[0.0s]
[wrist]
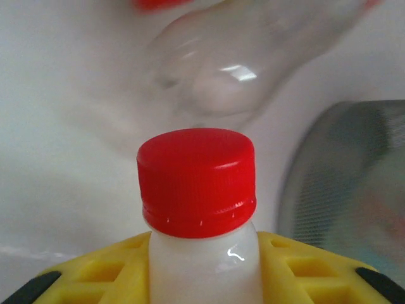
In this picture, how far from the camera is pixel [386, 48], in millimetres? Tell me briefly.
The distance from the camera to pixel [386, 48] is 302mm.
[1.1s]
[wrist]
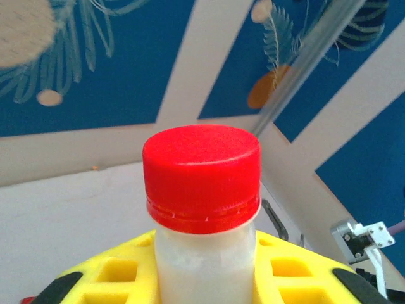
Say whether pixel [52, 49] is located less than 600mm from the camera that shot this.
Yep.
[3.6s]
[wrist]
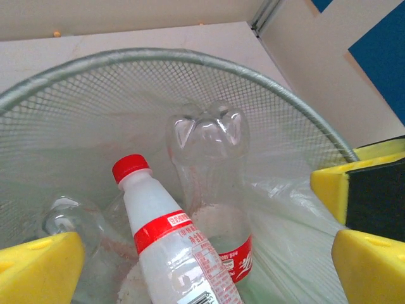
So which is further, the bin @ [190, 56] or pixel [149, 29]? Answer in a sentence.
Between the bin @ [190, 56] and pixel [149, 29], the one lying at greater depth is pixel [149, 29].
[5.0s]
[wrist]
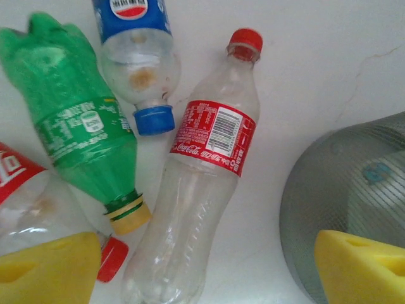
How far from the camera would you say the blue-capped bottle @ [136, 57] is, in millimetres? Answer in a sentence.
Relative to the camera, the blue-capped bottle @ [136, 57] sits at a depth of 187mm.
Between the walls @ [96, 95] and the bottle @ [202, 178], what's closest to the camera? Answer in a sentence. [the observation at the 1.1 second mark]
Measured from the camera, the closer of the walls @ [96, 95] and the bottle @ [202, 178] is the bottle.
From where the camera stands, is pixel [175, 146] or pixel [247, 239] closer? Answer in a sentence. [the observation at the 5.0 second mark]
Pixel [175, 146] and pixel [247, 239] differ in depth, and the closer of them is pixel [175, 146].
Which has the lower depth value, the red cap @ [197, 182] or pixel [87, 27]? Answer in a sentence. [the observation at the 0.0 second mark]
Looking at the red cap @ [197, 182] and pixel [87, 27], what sits nearer the lens is the red cap @ [197, 182].
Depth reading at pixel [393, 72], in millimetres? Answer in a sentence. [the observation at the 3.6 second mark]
As far as I can tell, pixel [393, 72] is 516mm from the camera.
